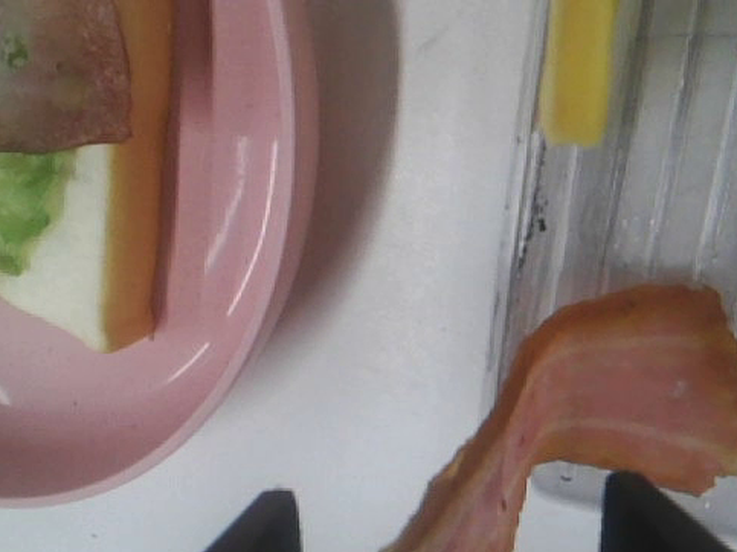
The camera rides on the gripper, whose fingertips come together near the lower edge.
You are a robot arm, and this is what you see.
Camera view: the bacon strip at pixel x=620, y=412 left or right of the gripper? Right, no doubt.
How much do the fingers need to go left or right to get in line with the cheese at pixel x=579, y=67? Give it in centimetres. Looks like 1.6 centimetres right.
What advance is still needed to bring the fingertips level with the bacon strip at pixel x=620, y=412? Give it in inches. That'd be 2.1 inches.
